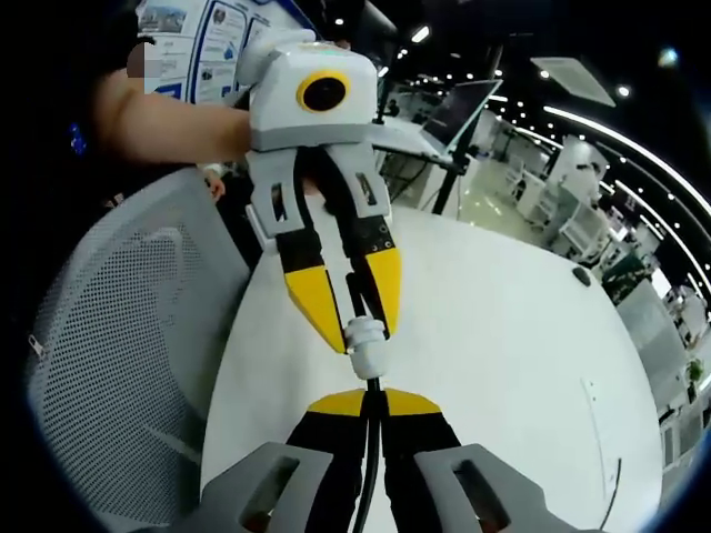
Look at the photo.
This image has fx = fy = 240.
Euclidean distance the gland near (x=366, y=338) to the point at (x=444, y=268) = 13.1 in
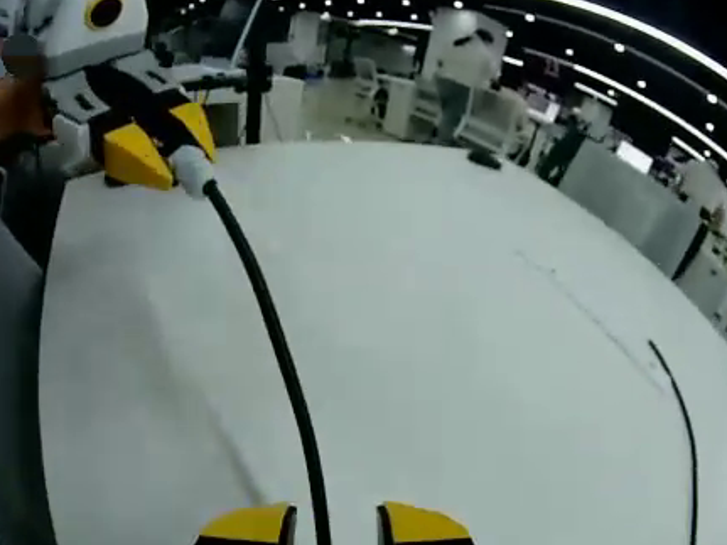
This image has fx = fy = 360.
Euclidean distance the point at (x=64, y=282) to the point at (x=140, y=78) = 8.4 in
